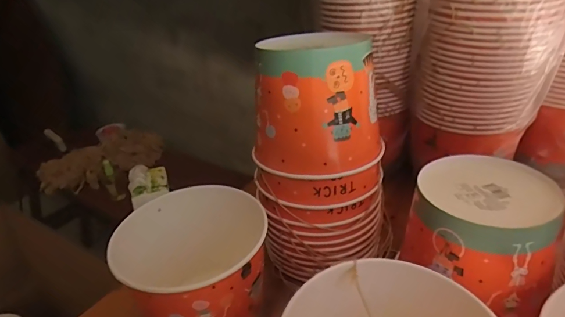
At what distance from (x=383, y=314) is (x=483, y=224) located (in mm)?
125

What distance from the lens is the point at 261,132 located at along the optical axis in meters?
0.43

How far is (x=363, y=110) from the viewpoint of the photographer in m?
0.41

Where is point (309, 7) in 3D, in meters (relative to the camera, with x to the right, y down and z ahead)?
(0.046, -0.255, 0.635)

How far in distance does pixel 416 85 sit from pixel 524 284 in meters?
0.33

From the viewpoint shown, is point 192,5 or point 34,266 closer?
point 34,266

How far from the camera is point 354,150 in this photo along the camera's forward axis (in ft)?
1.35

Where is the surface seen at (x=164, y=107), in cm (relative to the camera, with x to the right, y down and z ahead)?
(-41.5, -18.0, 131.7)

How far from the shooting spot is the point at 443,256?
36.4 cm

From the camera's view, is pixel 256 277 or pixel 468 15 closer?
pixel 256 277

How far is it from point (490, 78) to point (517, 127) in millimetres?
87

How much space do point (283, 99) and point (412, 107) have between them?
288 millimetres

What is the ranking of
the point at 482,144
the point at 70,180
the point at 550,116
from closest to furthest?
the point at 482,144, the point at 550,116, the point at 70,180

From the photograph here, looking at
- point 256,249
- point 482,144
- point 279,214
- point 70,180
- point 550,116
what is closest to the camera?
point 256,249

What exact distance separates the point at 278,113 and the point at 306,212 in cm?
12.5

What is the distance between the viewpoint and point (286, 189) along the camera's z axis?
1.436 feet

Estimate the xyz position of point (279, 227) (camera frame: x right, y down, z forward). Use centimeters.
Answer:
(-0.4, 8.5, 46.5)

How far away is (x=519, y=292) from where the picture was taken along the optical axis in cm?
34.9

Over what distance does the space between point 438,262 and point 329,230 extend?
12.6cm

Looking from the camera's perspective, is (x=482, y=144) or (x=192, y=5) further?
(x=192, y=5)

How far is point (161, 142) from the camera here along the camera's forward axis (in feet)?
4.28

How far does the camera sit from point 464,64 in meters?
0.50

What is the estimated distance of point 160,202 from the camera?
0.45 m
